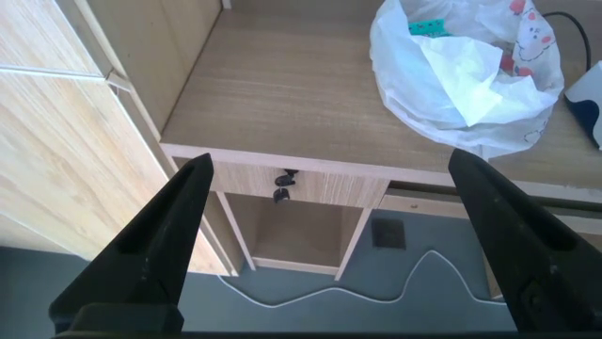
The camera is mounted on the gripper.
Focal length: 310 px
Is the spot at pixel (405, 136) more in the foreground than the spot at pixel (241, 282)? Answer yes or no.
Yes.
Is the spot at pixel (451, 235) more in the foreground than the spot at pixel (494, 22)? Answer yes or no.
No.
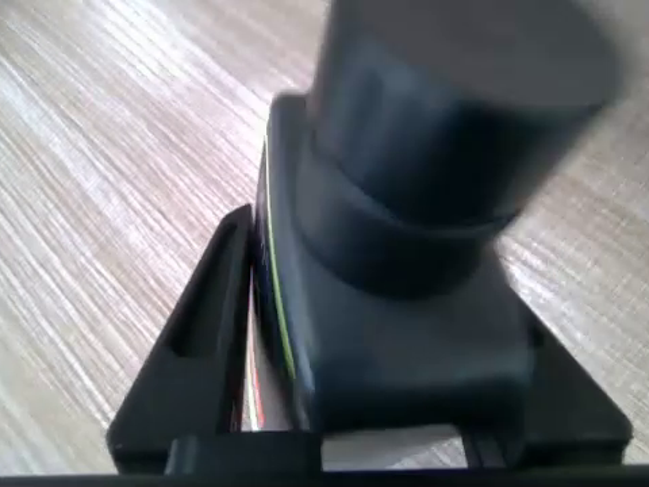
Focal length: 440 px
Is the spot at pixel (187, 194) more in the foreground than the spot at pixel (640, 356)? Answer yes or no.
No.
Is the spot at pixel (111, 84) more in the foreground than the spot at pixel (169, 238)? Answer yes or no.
No.
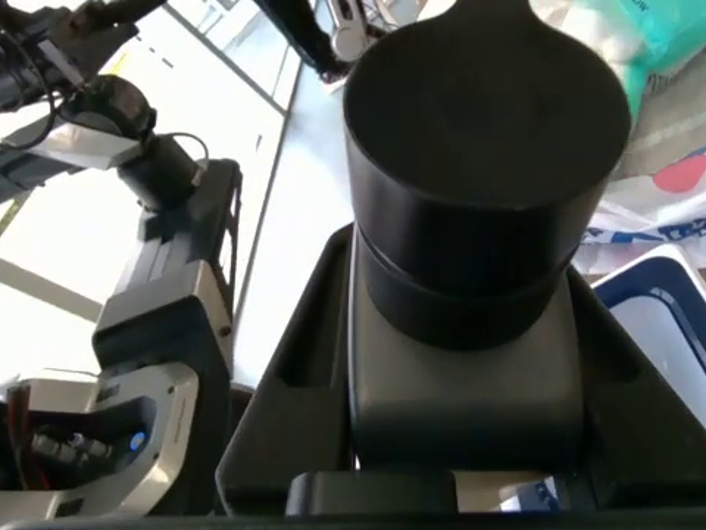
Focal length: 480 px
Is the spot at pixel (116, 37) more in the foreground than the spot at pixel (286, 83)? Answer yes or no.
Yes.
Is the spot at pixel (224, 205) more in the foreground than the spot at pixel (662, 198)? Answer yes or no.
No.
